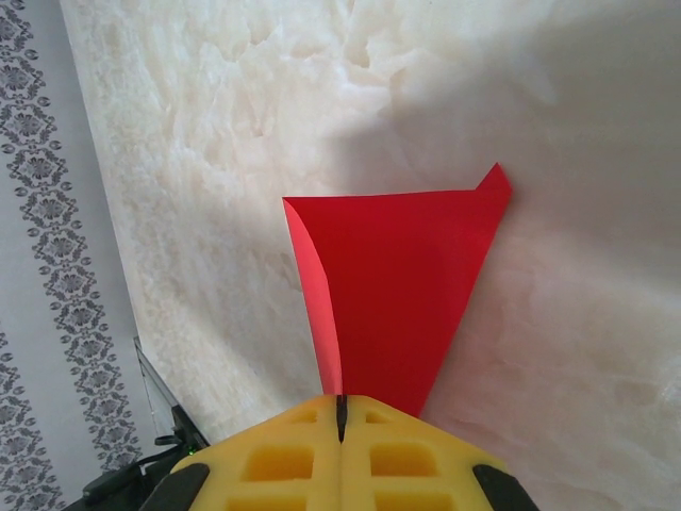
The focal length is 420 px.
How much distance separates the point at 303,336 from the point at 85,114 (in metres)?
0.58

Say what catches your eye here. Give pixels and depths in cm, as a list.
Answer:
- red paper [410,277]: 11.9 cm

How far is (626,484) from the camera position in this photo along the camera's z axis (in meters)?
0.12

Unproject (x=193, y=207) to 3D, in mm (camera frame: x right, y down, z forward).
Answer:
(-117, -42, 332)

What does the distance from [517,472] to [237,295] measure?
216 millimetres

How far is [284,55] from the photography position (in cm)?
18.9

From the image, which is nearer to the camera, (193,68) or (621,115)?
(621,115)

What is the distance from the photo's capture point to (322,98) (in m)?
0.18

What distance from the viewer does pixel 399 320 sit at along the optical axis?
0.12 metres

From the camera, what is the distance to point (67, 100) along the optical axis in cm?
59.8

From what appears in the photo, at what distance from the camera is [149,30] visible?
1.023 ft

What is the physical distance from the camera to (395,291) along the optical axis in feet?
0.39

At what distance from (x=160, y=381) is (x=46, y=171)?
1.154 ft

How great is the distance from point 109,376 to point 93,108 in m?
0.45

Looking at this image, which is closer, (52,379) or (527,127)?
(527,127)

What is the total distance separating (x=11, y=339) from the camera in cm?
61.8

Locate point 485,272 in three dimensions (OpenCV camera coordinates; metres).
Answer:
(0.047, 0.004, 0.135)

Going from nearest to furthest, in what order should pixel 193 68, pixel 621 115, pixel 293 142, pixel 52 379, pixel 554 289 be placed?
pixel 621 115 < pixel 554 289 < pixel 293 142 < pixel 193 68 < pixel 52 379
